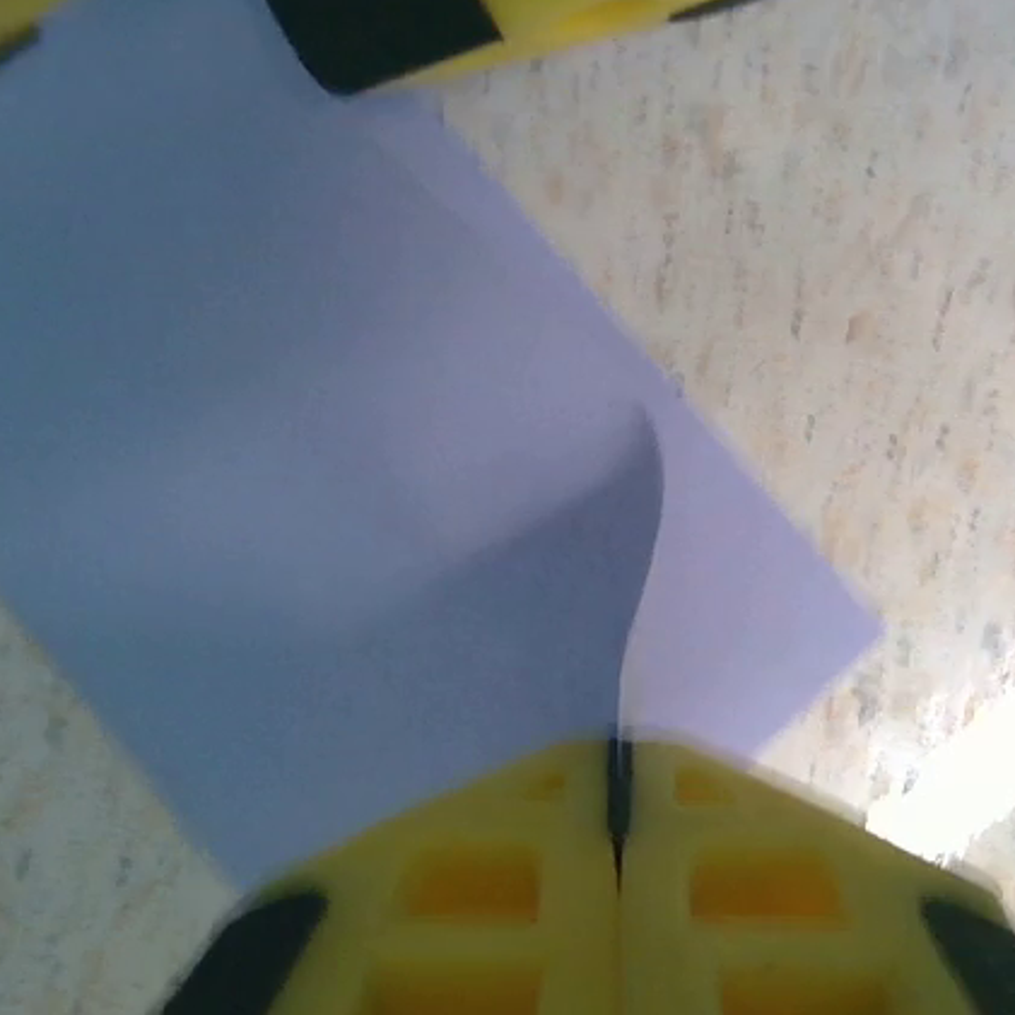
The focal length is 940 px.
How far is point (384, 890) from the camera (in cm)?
6.2
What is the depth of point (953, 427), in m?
0.15
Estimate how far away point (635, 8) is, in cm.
8.1
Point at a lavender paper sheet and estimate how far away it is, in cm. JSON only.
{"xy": [326, 483], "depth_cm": 14.4}
